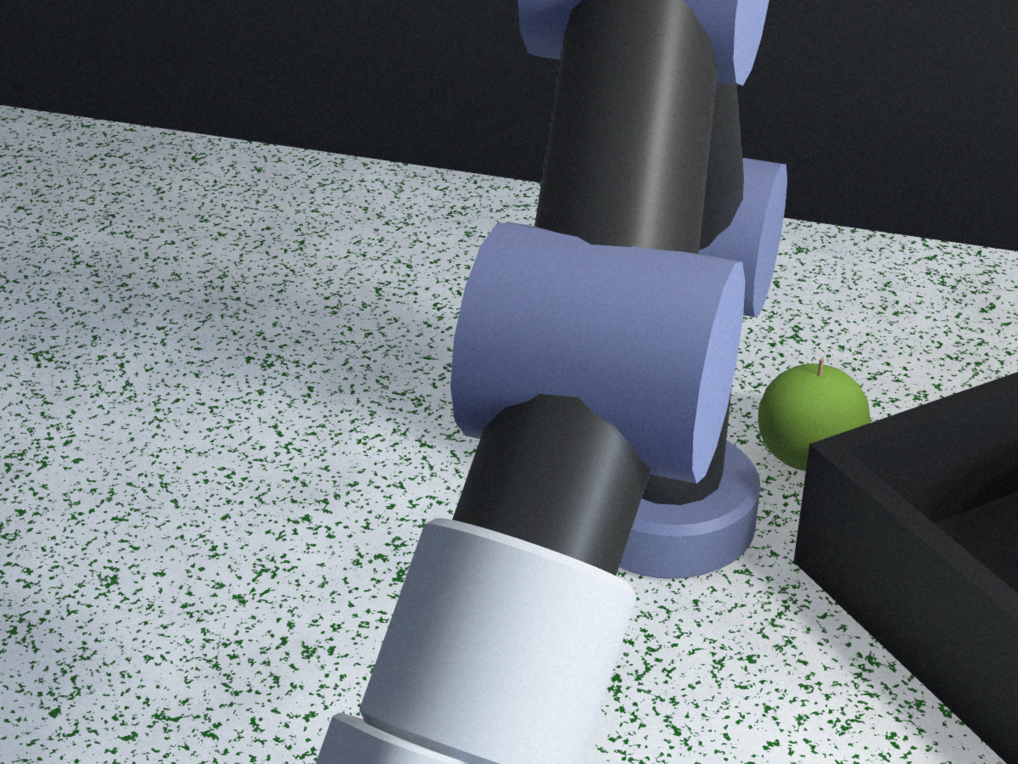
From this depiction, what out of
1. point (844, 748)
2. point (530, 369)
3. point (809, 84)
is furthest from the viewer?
point (809, 84)

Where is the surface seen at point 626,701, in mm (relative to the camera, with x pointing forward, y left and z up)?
(781, -55, -149)

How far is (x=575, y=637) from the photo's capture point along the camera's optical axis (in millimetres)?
503

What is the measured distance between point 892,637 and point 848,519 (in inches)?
2.34

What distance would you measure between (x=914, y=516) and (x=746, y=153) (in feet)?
1.918

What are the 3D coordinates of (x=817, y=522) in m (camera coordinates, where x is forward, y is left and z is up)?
(0.832, -0.153, -0.070)

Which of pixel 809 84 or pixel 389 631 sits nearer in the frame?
pixel 389 631

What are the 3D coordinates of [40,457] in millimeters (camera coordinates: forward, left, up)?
(933, 261, -42)

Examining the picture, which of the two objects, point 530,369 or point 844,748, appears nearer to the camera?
point 530,369

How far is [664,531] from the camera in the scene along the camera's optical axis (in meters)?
0.833

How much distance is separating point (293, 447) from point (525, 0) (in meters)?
0.407

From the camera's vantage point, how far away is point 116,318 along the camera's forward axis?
1.054 metres

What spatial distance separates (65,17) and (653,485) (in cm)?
81.2

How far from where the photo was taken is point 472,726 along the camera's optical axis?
0.492 metres

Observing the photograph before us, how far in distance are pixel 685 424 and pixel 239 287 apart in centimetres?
62.5

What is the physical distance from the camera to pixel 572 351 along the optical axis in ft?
1.688

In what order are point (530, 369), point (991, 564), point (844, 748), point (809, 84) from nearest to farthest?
point (530, 369) → point (844, 748) → point (991, 564) → point (809, 84)

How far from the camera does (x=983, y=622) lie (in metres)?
0.735

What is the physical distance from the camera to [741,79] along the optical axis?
611mm

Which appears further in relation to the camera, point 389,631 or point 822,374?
point 822,374

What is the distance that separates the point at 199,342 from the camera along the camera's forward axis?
103.2 cm

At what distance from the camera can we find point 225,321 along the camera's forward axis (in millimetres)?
1053

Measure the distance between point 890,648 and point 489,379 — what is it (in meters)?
0.361
